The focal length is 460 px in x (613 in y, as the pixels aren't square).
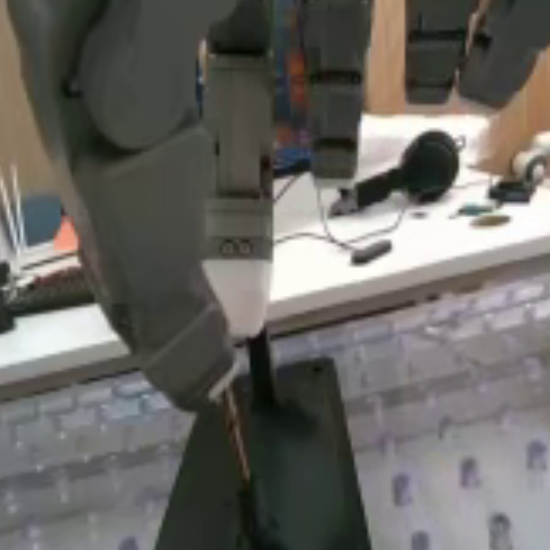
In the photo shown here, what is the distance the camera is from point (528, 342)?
22.4cm

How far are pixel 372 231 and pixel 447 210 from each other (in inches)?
5.09

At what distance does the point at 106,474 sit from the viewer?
0.216 metres

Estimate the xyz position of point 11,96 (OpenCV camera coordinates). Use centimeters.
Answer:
(-144.6, -74.5, 262.4)

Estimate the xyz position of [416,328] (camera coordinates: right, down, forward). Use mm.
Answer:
(82, 24, 264)

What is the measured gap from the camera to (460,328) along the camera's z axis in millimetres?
252

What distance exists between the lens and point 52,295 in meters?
0.792

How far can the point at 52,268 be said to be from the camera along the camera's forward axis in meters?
1.136

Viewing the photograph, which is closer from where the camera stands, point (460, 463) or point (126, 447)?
point (460, 463)

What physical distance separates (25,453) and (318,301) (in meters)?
0.374

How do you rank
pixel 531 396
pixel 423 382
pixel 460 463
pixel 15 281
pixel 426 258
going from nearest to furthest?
pixel 460 463 → pixel 531 396 → pixel 423 382 → pixel 426 258 → pixel 15 281

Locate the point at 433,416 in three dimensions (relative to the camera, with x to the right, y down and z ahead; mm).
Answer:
(67, 45, 193)

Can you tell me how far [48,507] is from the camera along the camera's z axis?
8.04 inches

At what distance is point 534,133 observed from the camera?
93.46 inches

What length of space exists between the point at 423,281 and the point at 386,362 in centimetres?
34.9

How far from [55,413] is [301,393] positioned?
0.156m

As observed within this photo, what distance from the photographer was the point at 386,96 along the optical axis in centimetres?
231.5

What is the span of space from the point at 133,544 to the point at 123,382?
0.435 ft

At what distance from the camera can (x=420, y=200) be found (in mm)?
855

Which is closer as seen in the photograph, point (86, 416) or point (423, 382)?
point (423, 382)

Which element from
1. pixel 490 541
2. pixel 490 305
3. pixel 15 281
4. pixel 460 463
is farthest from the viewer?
pixel 15 281

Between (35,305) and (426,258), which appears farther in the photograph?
(35,305)
